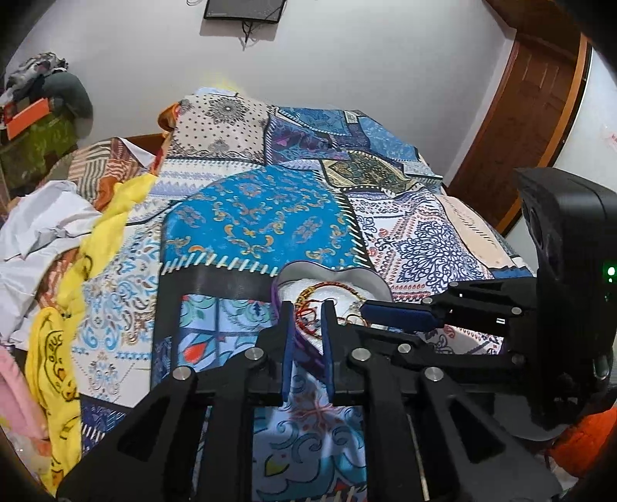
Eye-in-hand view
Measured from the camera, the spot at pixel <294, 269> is 194 millimetres away.
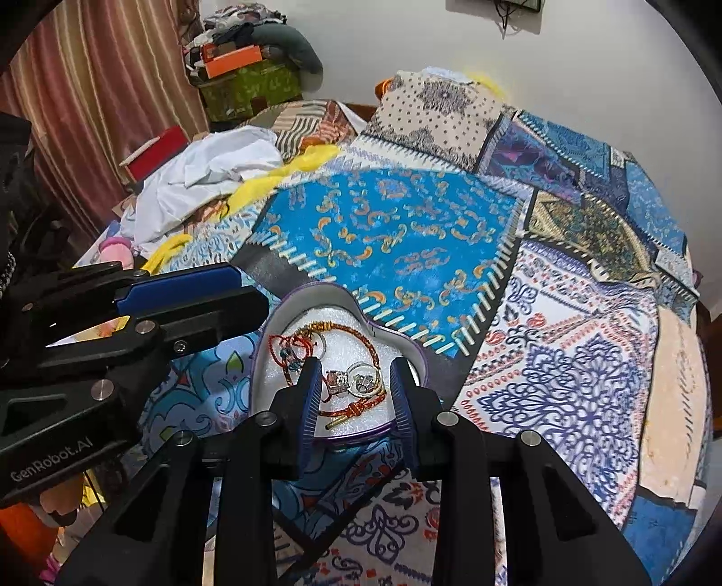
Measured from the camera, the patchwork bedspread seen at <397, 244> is 230 millimetres away.
